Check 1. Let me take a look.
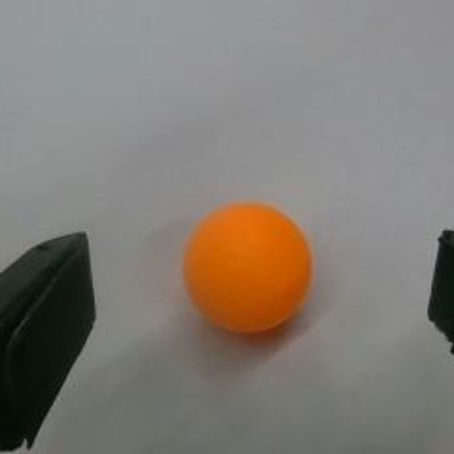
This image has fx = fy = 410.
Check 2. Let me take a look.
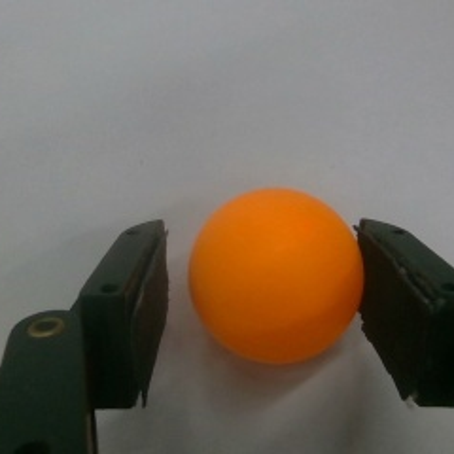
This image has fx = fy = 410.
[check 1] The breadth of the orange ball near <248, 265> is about 4 cm.
